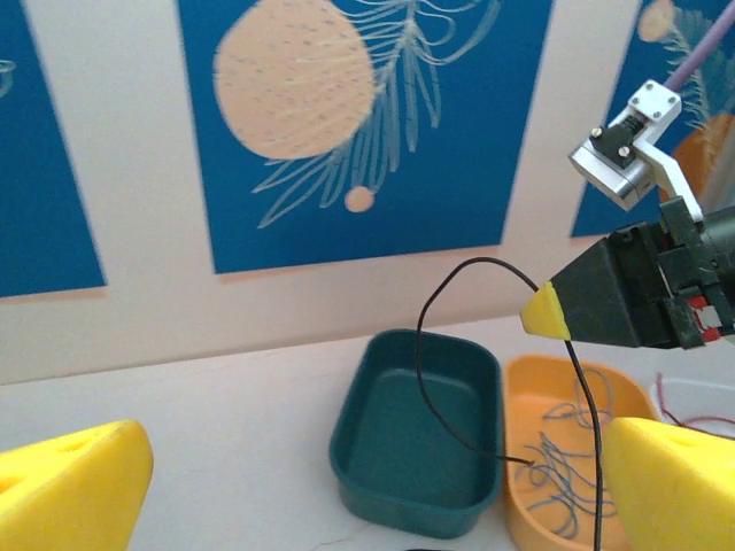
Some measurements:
the teal tray at (379, 431) z distance from camera = 52.9 cm
Euclidean distance point (487, 529) to the teal tray at (379, 431) = 15.3 cm
Euclidean point (193, 153)–point (487, 170) = 37.3 cm
viewer distance to point (698, 141) = 69.5 cm
Euclidean point (509, 88)–point (698, 141) = 36.4 cm
point (193, 153) compared to point (577, 219), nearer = point (193, 153)
